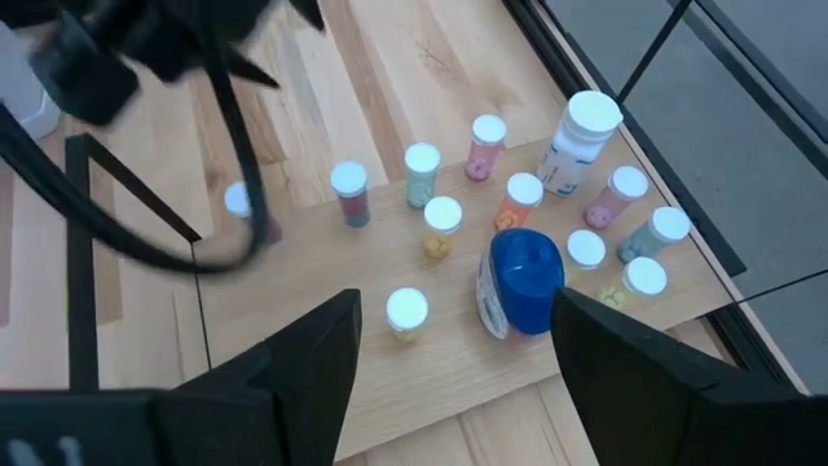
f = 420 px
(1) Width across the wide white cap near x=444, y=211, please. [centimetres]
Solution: 2.5 centimetres
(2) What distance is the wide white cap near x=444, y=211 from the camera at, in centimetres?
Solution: 29.8 centimetres
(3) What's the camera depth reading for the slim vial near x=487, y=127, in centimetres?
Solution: 33.0 centimetres
